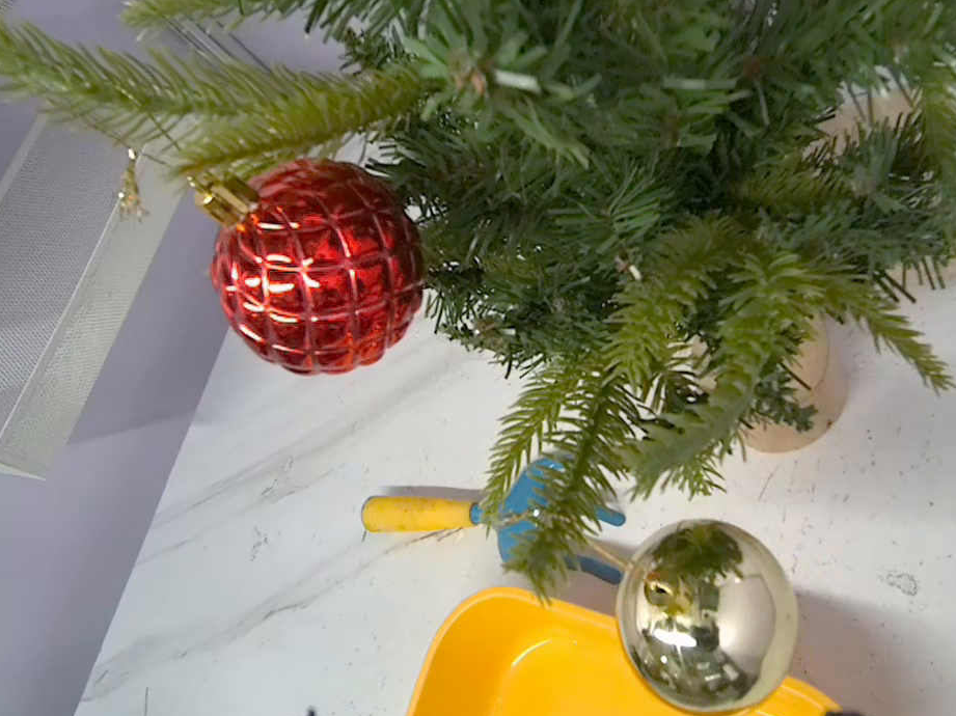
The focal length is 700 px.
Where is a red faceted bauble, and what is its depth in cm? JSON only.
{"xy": [318, 270], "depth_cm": 18.2}
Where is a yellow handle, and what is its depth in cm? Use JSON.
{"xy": [386, 512], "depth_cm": 53.0}
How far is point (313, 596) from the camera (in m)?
0.558
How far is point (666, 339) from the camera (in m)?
0.186
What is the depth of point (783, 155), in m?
0.217
